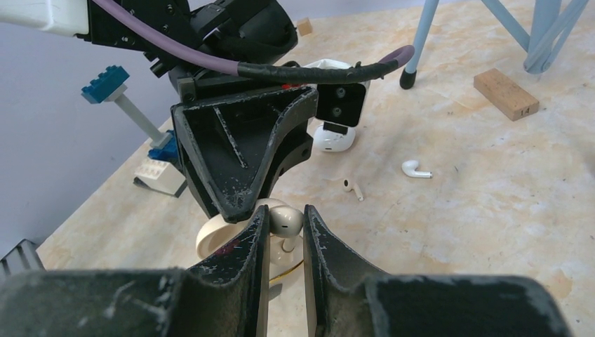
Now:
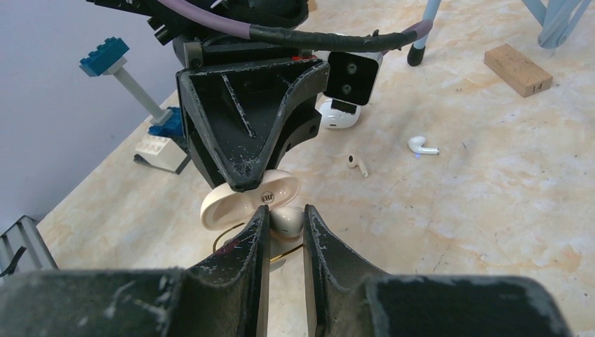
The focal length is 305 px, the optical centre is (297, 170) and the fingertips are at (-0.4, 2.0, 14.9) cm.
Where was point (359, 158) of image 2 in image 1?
[354, 182]
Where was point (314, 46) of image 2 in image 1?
[300, 80]
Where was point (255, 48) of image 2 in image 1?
[245, 80]
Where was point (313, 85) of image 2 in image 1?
[302, 112]
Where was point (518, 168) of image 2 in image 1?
[509, 192]
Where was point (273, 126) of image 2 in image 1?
[264, 156]
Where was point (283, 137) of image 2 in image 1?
[275, 164]
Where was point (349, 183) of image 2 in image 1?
[344, 207]
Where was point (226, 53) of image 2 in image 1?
[218, 86]
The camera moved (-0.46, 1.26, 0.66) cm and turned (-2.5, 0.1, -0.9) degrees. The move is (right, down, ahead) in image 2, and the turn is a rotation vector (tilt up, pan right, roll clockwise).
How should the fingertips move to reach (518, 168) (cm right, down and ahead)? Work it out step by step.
Match in image 1: (509, 192)
Lens distortion: small
Corrected for the turn = (509, 192) rotated by (2.5, -0.1, 0.9) degrees = (507, 182)
Parallax in y = 182 - 168 = 14 px
Pixels from centre = 182 - 170 = 12 px
Depth = (focal length × move down - pixels from centre × move ahead) / parallax = (305 × 1.26 - 12 × 0.66) / 14 = (384.3 - 7.92) / 14 = 376.38 / 14 = 26.9 cm
Right of the camera ≈ 19.8 cm
Down from the camera ≈ -0.2 cm
From the fingertips = (right, down, depth) - fingertips = (19.8, -0.2, 26.9) - (-0.4, 2.0, 14.9) = (20.2, -2.2, 12.0) cm
Between the fingers? no
